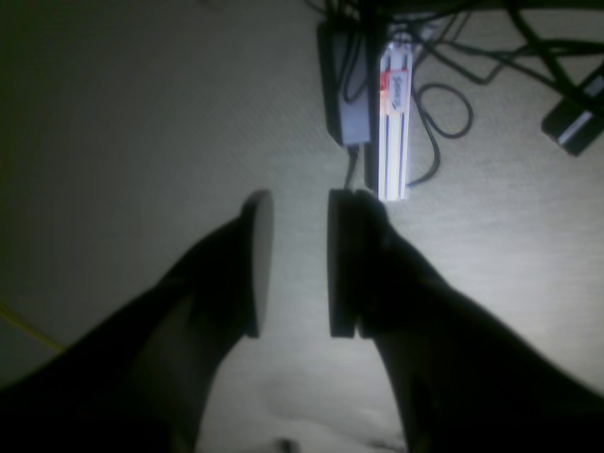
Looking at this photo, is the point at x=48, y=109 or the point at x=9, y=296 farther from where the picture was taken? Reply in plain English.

The point at x=9, y=296.

